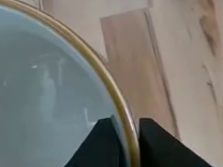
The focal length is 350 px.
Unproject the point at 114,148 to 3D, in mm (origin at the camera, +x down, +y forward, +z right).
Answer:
(16, 85, 1)

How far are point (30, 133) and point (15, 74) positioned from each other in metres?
0.025

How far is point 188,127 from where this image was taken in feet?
0.909

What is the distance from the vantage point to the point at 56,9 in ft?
0.919

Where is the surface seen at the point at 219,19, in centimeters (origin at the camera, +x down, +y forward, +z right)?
(-4.9, 26.8, 8.2)

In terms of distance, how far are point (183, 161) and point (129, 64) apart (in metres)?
0.203

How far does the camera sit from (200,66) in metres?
0.273

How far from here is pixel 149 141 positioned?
8.9cm

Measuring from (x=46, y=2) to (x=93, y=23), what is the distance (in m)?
0.043

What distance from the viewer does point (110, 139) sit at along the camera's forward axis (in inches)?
3.51

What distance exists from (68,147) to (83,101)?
0.021m

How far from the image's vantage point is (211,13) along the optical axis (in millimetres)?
269

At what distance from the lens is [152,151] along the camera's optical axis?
83 mm

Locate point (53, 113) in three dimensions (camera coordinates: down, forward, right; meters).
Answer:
(0.012, 0.136, -0.023)

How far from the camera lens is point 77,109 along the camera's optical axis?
0.436ft

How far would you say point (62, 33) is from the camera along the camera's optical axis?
93 mm

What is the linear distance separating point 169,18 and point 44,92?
164 millimetres
